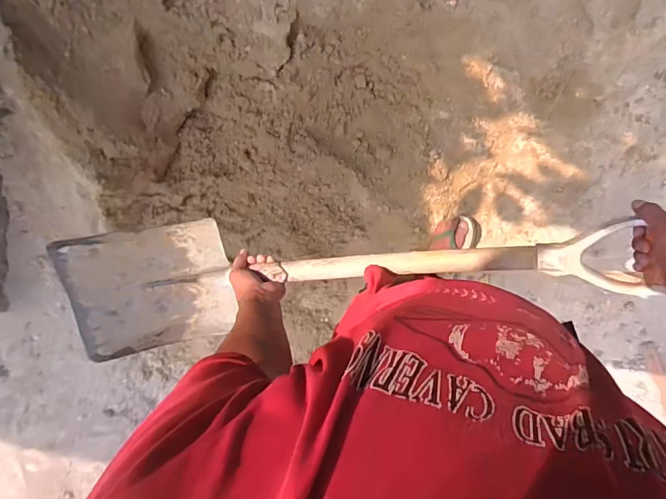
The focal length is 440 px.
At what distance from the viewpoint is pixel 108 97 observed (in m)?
1.141

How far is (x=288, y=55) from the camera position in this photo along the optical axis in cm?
117.0

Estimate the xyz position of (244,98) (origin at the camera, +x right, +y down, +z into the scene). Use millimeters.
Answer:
(-240, -417, 1234)

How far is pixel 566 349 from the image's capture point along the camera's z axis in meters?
0.412

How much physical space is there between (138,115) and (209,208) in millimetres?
325

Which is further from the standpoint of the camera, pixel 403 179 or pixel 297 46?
pixel 403 179

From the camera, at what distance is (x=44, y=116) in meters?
1.097

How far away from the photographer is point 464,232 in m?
1.355

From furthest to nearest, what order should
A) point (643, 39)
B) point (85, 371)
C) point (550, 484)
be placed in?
point (85, 371), point (643, 39), point (550, 484)

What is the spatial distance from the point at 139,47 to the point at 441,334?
1135 mm

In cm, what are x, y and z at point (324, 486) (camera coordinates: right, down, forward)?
(-0.4, 12.4, 22.9)

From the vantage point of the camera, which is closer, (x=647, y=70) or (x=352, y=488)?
(x=352, y=488)

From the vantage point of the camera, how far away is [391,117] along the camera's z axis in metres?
1.287

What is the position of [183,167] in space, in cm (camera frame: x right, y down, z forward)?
(-43.1, -23.9, 132.3)

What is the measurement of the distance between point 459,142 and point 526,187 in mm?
260

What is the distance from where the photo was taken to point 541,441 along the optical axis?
265mm

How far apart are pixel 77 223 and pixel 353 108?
0.907 m

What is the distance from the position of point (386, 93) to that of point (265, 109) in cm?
35.3

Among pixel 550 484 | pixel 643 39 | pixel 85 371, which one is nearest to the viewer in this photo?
pixel 550 484

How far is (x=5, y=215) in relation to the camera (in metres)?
1.567

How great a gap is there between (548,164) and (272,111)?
32.99 inches

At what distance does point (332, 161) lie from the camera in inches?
50.98

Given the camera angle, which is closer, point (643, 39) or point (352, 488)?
point (352, 488)
